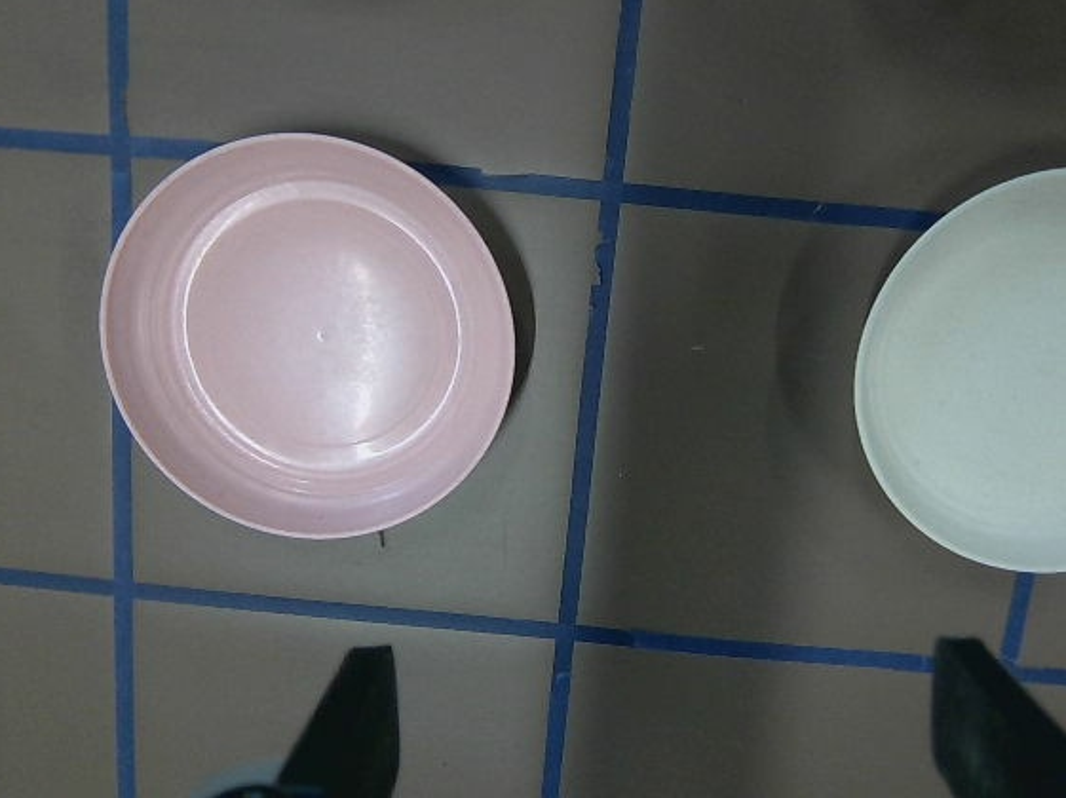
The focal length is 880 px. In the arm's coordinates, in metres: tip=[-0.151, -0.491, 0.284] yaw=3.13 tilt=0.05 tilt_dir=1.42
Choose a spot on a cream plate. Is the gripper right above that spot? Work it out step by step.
Cream plate: pixel (1030, 396)
Going straight down, the gripper lands at: (622, 361)
Gap right in the picture: about 0.206 m
Gap up in the picture: about -0.021 m
Picture right, in the arm's axes = (cos(yaw), sin(yaw)) = (cos(3.13), sin(3.13)) = (-1.000, 0.012)
Picture up, in the arm's axes = (-sin(yaw), cos(yaw)) = (-0.012, -1.000)
Move = gap right * picture right + gap up * picture up = 0.206 * (-1.000, 0.012) + (-0.021) * (-0.012, -1.000) = (-0.206, 0.023) m
Goal = tip + move = (-0.151, -0.491) + (-0.206, 0.023) = (-0.357, -0.468) m
Length of the move = sqrt((-0.206)^2 + 0.023^2) = 0.207 m
Lined up (within 0.02 m)? 0.207 >= 0.02, so no
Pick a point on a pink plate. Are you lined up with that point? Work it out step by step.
Pink plate: pixel (306, 333)
Going straight down, the gripper lands at: (622, 361)
Gap right in the picture: about -0.162 m
Gap up in the picture: about 0.018 m
Picture right, in the arm's axes = (cos(yaw), sin(yaw)) = (cos(3.13), sin(3.13)) = (-1.000, 0.012)
Picture up, in the arm's axes = (-sin(yaw), cos(yaw)) = (-0.012, -1.000)
Move = gap right * picture right + gap up * picture up = -0.162 * (-1.000, 0.012) + 0.018 * (-0.012, -1.000) = (0.162, -0.020) m
Goal = tip + move = (-0.151, -0.491) + (0.162, -0.020) = (0.011, -0.511) m
Length of the move = sqrt(0.162^2 + (-0.020)^2) = 0.163 m
Lined up (within 0.02 m)? 0.163 >= 0.02, so no
